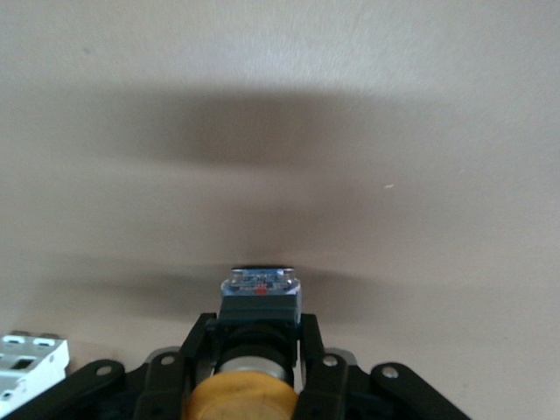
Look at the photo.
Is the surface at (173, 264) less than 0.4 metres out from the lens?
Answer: Yes.
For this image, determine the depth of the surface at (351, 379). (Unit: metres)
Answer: Maybe 0.113 metres.
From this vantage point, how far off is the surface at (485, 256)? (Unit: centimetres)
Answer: Maybe 17.1 centimetres.
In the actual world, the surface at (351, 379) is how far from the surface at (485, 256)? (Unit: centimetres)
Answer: approx 10.4 centimetres
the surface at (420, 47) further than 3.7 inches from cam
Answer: Yes.
